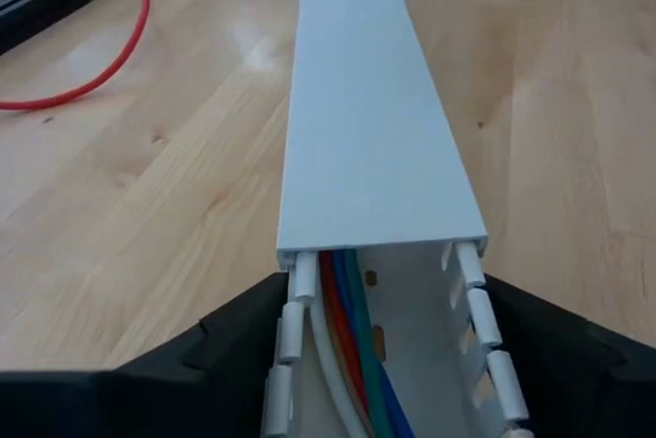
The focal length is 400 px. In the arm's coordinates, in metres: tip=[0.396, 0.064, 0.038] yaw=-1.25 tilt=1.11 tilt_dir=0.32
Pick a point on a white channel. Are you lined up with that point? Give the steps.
White channel: pixel (369, 133)
Spot straight below the gripper: (379, 329)
Offset right in the picture ~ -0.003 m
Offset up in the picture ~ 0.046 m
Picture right, in the arm's axes = (cos(yaw), sin(yaw)) = (cos(-1.25), sin(-1.25)) = (0.315, -0.949)
Picture up, in the arm's axes = (-sin(yaw), cos(yaw)) = (0.949, 0.315)
Move = offset right * picture right + offset up * picture up = -0.003 * (0.315, -0.949) + 0.046 * (0.949, 0.315) = (0.043, 0.017) m
Target = tip + move = (0.396, 0.064) + (0.043, 0.017) = (0.439, 0.081) m
Length of the move = sqrt(0.043**2 + 0.017**2) = 0.046 m
Lined up (within 0.02 m)? 0.046 >= 0.02, so no
